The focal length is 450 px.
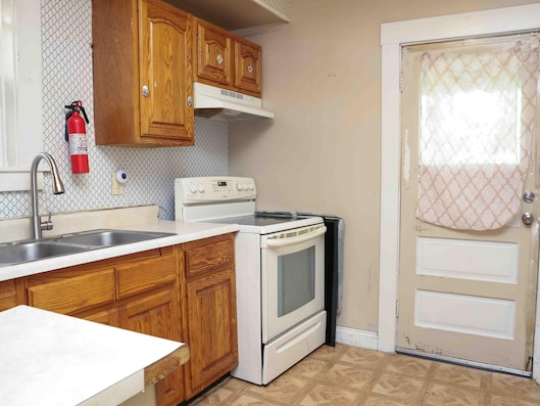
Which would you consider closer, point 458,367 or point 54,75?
point 54,75

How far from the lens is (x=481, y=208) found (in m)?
2.62

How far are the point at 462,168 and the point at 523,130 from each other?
14.9 inches

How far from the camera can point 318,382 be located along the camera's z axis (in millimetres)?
2536

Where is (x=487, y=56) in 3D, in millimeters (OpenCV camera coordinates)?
(1264, -848, 2584)

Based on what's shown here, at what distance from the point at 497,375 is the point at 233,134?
2.39 m

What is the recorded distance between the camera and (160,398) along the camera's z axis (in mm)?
846

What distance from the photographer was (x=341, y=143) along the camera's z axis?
3048 mm

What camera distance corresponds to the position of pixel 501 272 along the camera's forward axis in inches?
104

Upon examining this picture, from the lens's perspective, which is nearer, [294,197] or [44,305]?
[44,305]

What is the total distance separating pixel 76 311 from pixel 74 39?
4.63 feet

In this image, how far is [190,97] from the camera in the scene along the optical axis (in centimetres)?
260

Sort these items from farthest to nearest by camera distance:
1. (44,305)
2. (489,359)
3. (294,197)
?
(294,197) → (489,359) → (44,305)

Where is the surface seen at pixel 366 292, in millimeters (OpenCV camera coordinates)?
(656, 607, 3019)

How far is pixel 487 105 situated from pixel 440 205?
2.09 ft

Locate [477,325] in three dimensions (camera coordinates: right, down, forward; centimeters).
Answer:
(127, 75, 272)

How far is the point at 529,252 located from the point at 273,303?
1504 millimetres

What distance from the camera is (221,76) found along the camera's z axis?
2.83 meters

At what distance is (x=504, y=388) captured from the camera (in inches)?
96.5

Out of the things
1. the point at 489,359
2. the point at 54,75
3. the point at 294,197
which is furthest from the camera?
the point at 294,197

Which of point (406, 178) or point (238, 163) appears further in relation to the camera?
point (238, 163)

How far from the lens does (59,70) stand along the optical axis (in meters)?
2.27

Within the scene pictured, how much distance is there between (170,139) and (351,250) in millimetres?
1404
